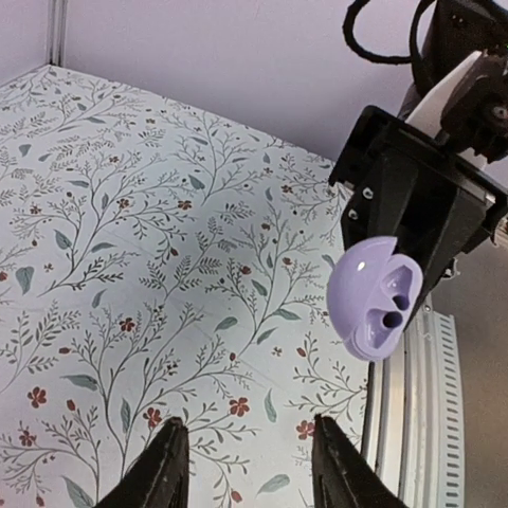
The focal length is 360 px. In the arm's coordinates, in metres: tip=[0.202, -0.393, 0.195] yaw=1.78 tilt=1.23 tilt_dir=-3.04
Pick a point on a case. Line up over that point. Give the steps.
Case: pixel (375, 296)
Spot straight below the gripper: (174, 489)
Error right in the picture ≈ 0.052 m
Error up in the picture ≈ 0.056 m
Picture right, in the arm's axes = (cos(yaw), sin(yaw)) = (cos(1.78), sin(1.78)) = (-0.208, 0.978)
Picture up, in the arm's axes = (-sin(yaw), cos(yaw)) = (-0.978, -0.208)
Move = error right × picture right + error up × picture up = 0.052 × (-0.208, 0.978) + 0.056 × (-0.978, -0.208) = (-0.066, 0.039) m
New position = tip + move = (0.202, -0.393) + (-0.066, 0.039) = (0.136, -0.354) m
Length of the move = √((-0.066)² + 0.039²) = 0.077 m
Already lined up (within 0.02 m)? 0.077 ≥ 0.02, so no
